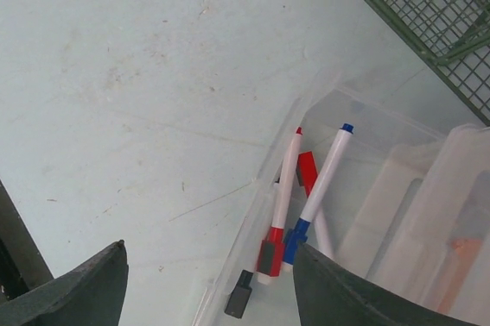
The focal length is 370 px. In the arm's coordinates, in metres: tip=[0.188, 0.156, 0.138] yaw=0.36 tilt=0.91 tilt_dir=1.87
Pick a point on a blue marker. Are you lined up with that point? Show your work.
Blue marker: at (334, 163)
Spot straight below the gripper: (196, 231)
Offset right in the image ≈ 0.093 m
Offset up in the image ≈ 0.048 m
Image right, in the arm's axes = (cos(yaw), sin(yaw)) = (cos(0.36), sin(0.36)) = (0.936, 0.352)
Image up, in the arm's axes = (-sin(yaw), cos(yaw)) = (-0.352, 0.936)
Move = offset right * image right + offset up * image up = 0.093 * (0.936, 0.352) + 0.048 * (-0.352, 0.936) = (0.070, 0.078) m
Goal = tip + move = (0.188, 0.156) + (0.070, 0.078) = (0.258, 0.234) m
Length of the move = sqrt(0.070^2 + 0.078^2) = 0.105 m
Lined up (within 0.02 m)? 0.105 >= 0.02, so no
